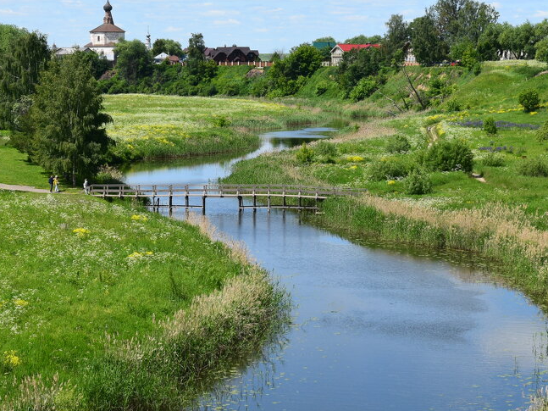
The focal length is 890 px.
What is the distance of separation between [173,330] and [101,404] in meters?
5.25

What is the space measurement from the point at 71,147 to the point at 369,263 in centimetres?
2893

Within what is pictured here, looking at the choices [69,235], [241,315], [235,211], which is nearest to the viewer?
[241,315]

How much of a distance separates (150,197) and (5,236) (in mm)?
24603

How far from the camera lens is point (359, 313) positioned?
41722 mm

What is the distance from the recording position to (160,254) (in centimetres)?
4348

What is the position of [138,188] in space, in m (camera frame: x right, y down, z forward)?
(-10.57, -1.32, 68.90)

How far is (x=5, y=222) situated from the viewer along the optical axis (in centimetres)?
4797

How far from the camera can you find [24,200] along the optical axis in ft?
182

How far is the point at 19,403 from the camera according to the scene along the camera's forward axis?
25366 mm

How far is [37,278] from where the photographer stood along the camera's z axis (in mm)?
37194

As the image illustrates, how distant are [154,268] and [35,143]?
41.3 metres

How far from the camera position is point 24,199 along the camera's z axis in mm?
55864

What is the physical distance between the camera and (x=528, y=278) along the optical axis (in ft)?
152

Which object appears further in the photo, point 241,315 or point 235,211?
point 235,211

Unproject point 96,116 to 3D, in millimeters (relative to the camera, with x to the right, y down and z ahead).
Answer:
(-14570, -7287, 71981)

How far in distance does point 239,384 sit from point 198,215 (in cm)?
3363

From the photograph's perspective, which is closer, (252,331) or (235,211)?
(252,331)

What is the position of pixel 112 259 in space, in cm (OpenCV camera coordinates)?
(-762, 256, 4159)

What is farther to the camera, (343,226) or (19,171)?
(19,171)

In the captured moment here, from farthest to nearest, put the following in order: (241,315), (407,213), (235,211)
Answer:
(235,211)
(407,213)
(241,315)

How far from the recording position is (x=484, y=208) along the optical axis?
56.4 metres

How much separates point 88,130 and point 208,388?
42.8 m
